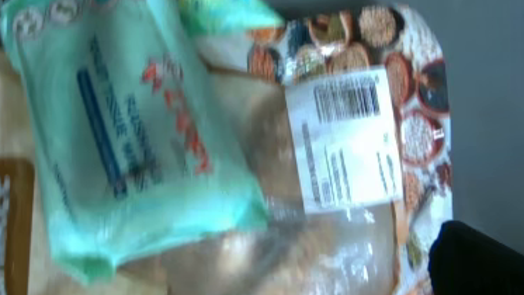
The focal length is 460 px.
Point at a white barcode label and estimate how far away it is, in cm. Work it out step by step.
Location: (339, 106)
Edge pixels: (334, 76), (356, 206)
Size in pixels = sqrt((356 - 334)^2 + (206 - 76)^2) = 132 px
Actual size ≈ 4.8 cm
Depth = focal length * actual size / size in pixels = 460 * 4.8 / 132 = 16.7 cm
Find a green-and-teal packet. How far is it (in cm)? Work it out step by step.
Location: (148, 183)
Edge pixels: (34, 135), (207, 78)
Size in pixels = sqrt((207 - 34)^2 + (135 - 78)^2) = 182 px
Actual size ≈ 6.4 cm
Depth = focal length * actual size / size in pixels = 460 * 6.4 / 182 = 16.2 cm
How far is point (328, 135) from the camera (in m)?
0.168
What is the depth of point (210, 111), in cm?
16.1
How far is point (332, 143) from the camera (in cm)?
16.8
